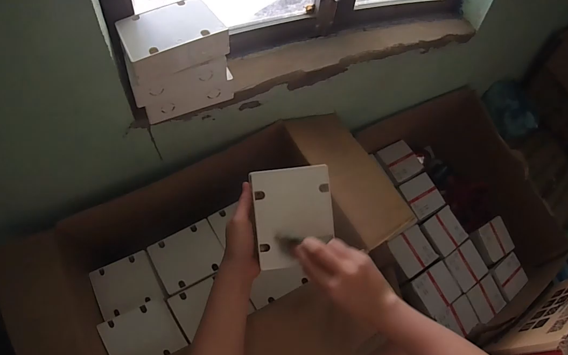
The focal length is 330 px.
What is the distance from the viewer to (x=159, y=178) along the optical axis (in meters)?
0.539

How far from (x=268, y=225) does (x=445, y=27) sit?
62.2 cm

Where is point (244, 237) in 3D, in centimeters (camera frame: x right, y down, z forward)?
(-5.1, 7.9, 43.1)

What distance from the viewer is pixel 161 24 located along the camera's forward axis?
1.246 feet

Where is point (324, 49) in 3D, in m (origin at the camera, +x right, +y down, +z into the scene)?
(0.077, -0.231, 0.572)

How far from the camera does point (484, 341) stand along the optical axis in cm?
58.3

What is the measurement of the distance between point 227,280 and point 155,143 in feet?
0.799

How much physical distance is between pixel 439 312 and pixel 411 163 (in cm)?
44.5

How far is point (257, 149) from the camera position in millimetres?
605

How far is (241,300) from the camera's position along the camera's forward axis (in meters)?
0.434

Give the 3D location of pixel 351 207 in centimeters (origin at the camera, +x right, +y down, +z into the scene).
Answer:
(11.4, 5.2, 54.8)

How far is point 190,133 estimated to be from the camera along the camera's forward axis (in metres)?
0.522

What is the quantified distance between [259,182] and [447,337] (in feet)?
1.076

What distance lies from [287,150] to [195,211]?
208 millimetres

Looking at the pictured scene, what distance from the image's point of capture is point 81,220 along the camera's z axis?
0.492 meters

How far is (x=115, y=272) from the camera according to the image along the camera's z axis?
0.563 meters

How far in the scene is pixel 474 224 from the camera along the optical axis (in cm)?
98.9
